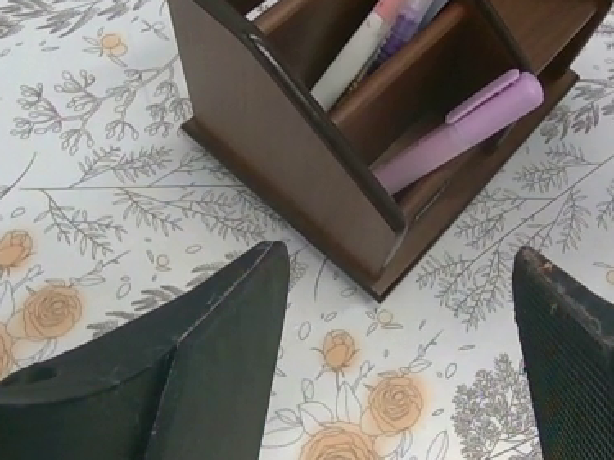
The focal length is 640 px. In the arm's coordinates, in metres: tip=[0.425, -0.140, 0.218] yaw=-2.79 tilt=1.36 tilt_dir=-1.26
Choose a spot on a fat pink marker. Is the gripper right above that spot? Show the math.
Fat pink marker: pixel (510, 97)
Spot straight below the gripper: (330, 395)
Gap right in the image ≈ 0.065 m
Gap up in the image ≈ 0.114 m
Image right, in the arm's axes = (cos(yaw), sin(yaw)) = (cos(-2.79), sin(-2.79)) = (-0.939, -0.344)
Image up, in the arm's axes = (-sin(yaw), cos(yaw)) = (0.344, -0.939)
Move = gap right × image right + gap up × image up = 0.065 × (-0.939, -0.344) + 0.114 × (0.344, -0.939) = (-0.022, -0.129) m
New position = tip + move = (0.425, -0.140) + (-0.022, -0.129) = (0.403, -0.269) m
Distance to move = √((-0.022)² + (-0.129)²) = 0.131 m
Lined up (within 0.02 m)? 0.131 ≥ 0.02, so no
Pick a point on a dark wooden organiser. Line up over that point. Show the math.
Dark wooden organiser: pixel (529, 7)
Spot straight below the gripper: (330, 395)
Gap right in the image ≈ 0.085 m
Gap up in the image ≈ 0.180 m
Image right, in the arm's axes = (cos(yaw), sin(yaw)) = (cos(-2.79), sin(-2.79)) = (-0.939, -0.344)
Image up, in the arm's axes = (-sin(yaw), cos(yaw)) = (0.344, -0.939)
Move = gap right × image right + gap up × image up = 0.085 × (-0.939, -0.344) + 0.180 × (0.344, -0.939) = (-0.018, -0.198) m
New position = tip + move = (0.425, -0.140) + (-0.018, -0.198) = (0.407, -0.338) m
Distance to move = √((-0.018)² + (-0.198)²) = 0.199 m
Lined up to begin with (within 0.02 m)? 0.199 ≥ 0.02, so no
